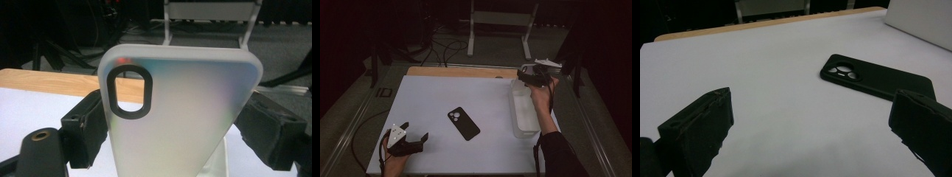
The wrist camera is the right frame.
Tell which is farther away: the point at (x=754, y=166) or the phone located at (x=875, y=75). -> Farther: the phone located at (x=875, y=75)
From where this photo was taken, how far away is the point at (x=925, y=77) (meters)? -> Approximately 0.260 meters.
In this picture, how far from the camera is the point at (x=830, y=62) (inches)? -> 10.9 inches or so.
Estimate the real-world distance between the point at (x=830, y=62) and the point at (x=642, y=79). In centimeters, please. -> My estimate is 29.9 centimeters.
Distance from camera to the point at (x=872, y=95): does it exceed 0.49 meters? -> no
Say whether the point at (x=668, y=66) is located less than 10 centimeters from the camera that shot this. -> no
